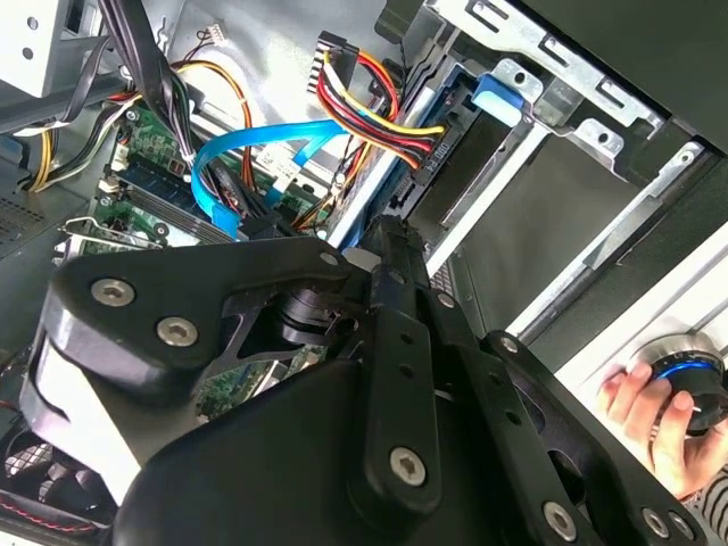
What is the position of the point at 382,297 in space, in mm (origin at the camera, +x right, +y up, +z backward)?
(5, -7, -114)

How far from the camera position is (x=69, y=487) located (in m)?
0.309

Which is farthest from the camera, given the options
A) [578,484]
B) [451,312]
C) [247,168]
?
[247,168]

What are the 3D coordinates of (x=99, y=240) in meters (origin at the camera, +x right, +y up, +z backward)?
(-0.189, 0.022, -0.323)

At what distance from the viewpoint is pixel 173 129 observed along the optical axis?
0.772 feet

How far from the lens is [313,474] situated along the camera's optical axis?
6.3 cm

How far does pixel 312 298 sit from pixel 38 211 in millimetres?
295

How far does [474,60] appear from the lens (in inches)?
5.88

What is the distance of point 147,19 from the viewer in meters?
0.173

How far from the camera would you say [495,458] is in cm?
7.4

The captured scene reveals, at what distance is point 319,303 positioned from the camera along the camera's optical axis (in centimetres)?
10.8

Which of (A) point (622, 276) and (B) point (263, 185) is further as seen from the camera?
(B) point (263, 185)

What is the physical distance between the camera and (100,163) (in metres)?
0.324

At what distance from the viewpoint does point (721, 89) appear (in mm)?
127

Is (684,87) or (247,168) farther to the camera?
(247,168)

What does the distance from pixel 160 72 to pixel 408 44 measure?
5.98 inches

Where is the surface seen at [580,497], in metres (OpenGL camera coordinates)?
(0.045, -0.046, -0.091)

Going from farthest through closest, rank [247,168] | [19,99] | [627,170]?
[247,168], [19,99], [627,170]

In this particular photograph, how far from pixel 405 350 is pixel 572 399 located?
48 millimetres

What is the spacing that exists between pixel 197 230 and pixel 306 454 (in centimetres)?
29.4

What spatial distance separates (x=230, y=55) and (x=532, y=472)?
0.299 meters

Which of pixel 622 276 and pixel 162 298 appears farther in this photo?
pixel 622 276

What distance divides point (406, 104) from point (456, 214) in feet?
0.183
